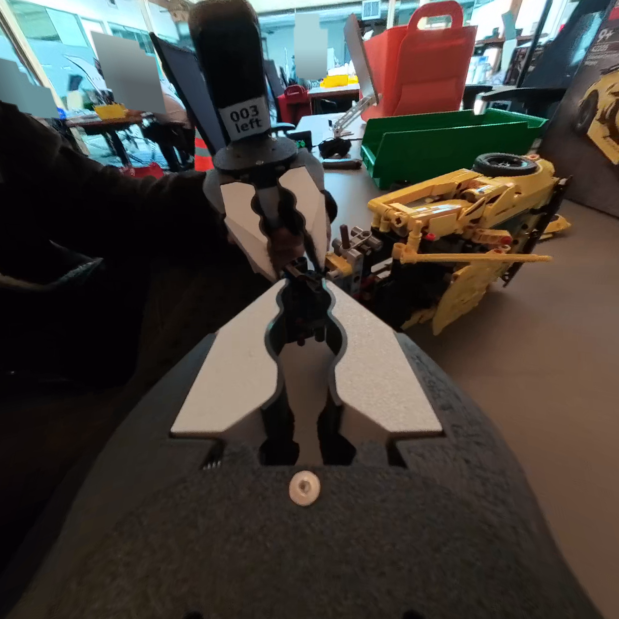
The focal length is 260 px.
The depth of the surface at x=547, y=182 is 202 millimeters.
Going straight from the surface at x=489, y=319 to the surface at x=547, y=182 covers 120 millimeters.
Measured from the camera, the surface at x=489, y=319 is 251 millimeters away.
From where the picture was taken, the surface at x=174, y=143 is about 2975 millimeters away.
Depth comparison of the surface at x=535, y=120 and the surface at x=30, y=486: the farther is the surface at x=535, y=120.
The Euclidean distance from the surface at x=535, y=120 to the surface at x=365, y=556 measures 701 millimeters.
Seen from the camera, of the surface at x=371, y=45 and the surface at x=365, y=556 the further one is the surface at x=371, y=45.
